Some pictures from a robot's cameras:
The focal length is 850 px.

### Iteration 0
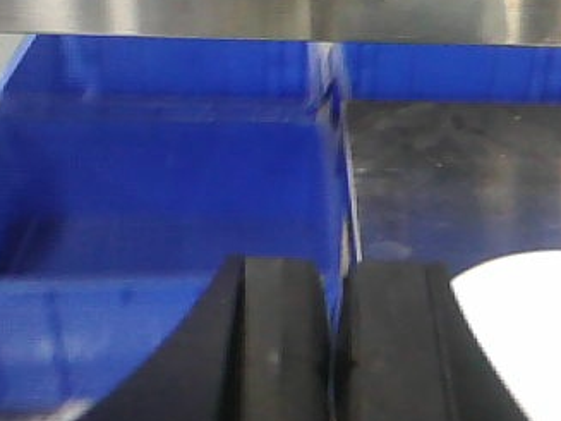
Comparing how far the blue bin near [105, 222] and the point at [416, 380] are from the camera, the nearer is the point at [416, 380].
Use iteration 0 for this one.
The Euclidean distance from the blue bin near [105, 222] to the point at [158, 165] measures 10.2cm.

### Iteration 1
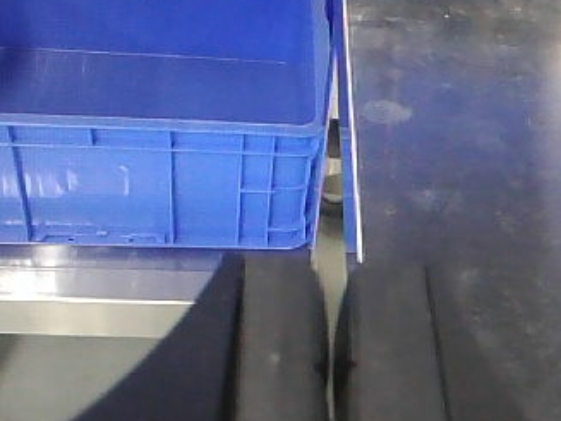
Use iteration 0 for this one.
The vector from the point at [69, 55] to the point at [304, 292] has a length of 115.2cm.

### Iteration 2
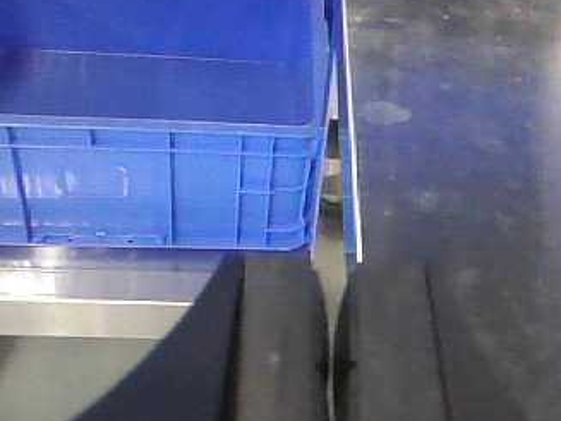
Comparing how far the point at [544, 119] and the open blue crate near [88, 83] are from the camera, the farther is the open blue crate near [88, 83].
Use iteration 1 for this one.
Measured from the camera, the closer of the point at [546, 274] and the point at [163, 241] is the point at [546, 274].
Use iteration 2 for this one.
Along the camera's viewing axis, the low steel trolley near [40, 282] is 81.1cm out.

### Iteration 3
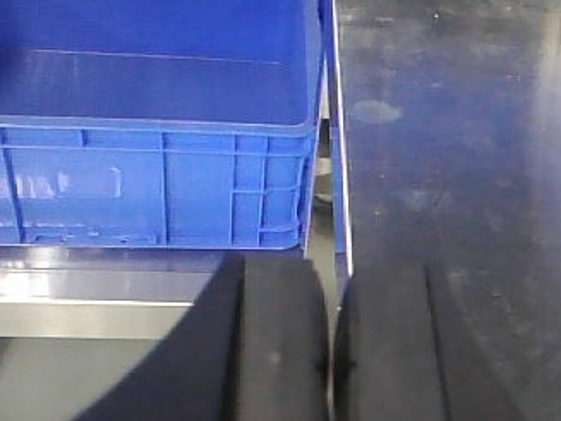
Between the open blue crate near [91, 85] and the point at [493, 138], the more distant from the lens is the open blue crate near [91, 85].
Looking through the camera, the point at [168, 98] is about 100.2cm away.

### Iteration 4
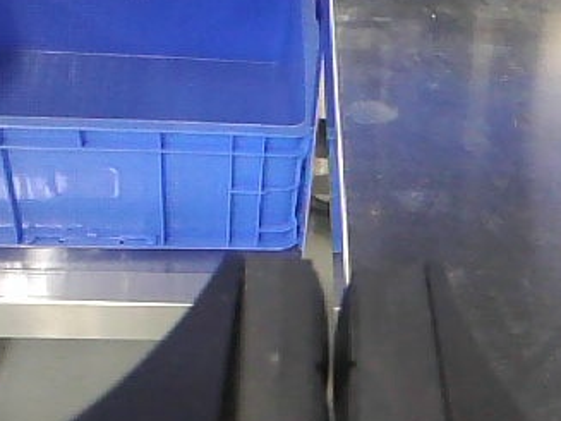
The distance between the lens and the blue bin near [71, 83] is 100.7cm.
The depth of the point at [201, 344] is 9.8cm.

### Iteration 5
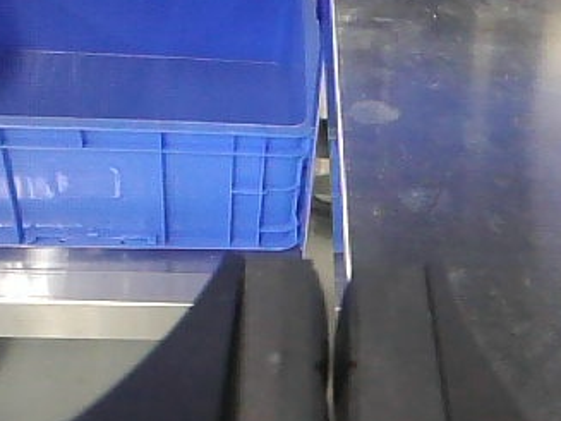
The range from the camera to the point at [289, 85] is 102.8cm.
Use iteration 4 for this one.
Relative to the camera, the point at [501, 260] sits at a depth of 35.6cm.
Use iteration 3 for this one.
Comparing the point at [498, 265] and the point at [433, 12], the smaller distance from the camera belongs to the point at [498, 265].
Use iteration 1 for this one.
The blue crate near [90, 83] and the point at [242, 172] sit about 31.7cm from each other.
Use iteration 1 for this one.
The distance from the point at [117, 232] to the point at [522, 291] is 55.6cm.
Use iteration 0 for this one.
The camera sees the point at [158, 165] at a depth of 106.1cm.
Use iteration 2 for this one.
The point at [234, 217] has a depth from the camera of 83.0cm.
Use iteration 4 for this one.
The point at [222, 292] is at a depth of 11.0cm.
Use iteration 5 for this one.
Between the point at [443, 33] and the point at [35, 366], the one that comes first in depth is the point at [443, 33].
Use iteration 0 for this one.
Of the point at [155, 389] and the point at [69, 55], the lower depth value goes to the point at [155, 389].
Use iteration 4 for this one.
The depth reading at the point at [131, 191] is 79.4cm.
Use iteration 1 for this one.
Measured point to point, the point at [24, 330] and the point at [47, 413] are 28.9cm apart.
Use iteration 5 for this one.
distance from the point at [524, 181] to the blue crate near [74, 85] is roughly 72.5cm
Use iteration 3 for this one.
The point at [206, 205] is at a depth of 81.5cm.
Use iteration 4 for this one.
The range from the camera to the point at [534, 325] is 33.5cm.
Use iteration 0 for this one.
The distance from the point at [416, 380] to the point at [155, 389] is 2.6cm.
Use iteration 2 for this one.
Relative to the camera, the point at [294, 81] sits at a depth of 103.3cm.
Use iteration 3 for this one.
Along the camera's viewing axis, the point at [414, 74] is 43.3cm out.
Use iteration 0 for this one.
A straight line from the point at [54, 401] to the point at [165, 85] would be 53.6cm long.
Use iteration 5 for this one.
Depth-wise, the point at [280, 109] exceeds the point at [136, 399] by 92.4cm.
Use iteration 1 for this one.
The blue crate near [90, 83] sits 100.5cm from the camera.
